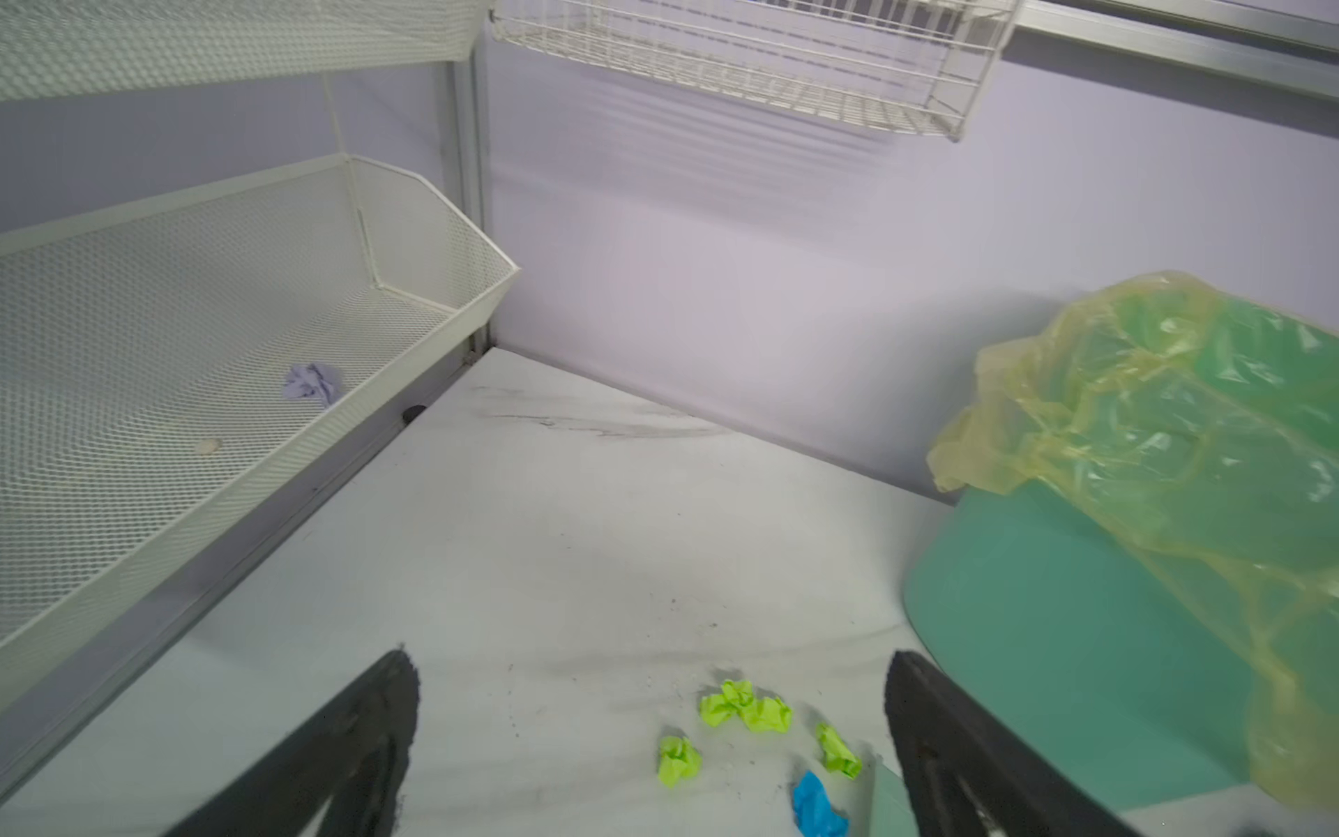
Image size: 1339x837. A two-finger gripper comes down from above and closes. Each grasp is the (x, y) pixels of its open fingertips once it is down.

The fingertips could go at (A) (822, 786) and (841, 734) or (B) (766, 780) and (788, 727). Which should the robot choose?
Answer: A

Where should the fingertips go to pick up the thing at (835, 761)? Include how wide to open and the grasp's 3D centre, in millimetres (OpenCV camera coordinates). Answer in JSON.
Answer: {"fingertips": [[803, 732], [865, 782]], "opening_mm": 45, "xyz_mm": [118, 214, 314]}

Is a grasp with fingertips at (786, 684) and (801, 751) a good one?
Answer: No

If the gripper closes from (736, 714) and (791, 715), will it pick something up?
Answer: No

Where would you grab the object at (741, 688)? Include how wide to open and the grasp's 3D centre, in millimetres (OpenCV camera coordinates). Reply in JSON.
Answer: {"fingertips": [[743, 673], [750, 748]], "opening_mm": 45, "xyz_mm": [63, 193, 328]}

